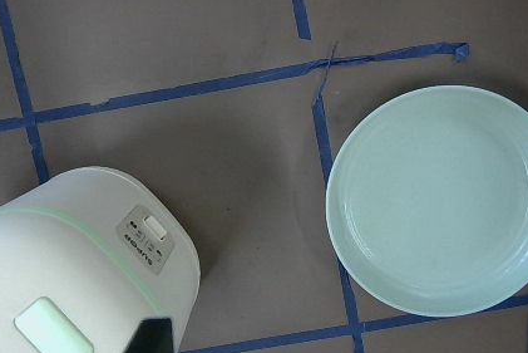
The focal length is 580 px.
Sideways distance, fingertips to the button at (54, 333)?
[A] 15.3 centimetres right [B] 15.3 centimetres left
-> B
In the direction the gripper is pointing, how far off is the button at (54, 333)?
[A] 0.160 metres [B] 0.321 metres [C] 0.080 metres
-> A
